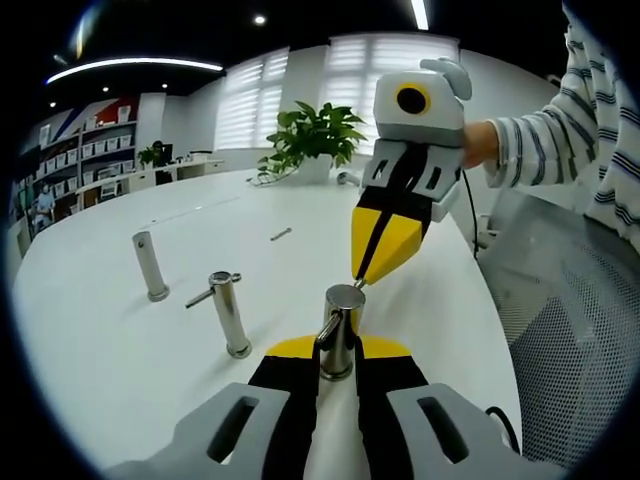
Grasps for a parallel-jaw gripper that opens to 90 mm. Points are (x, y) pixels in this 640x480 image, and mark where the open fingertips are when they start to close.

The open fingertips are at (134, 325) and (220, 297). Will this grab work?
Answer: No

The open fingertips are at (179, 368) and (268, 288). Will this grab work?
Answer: Yes

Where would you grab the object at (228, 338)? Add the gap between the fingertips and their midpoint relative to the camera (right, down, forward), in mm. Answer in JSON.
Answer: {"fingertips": [[165, 329], [281, 306]], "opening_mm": 80, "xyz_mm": [-69, 46, 111]}

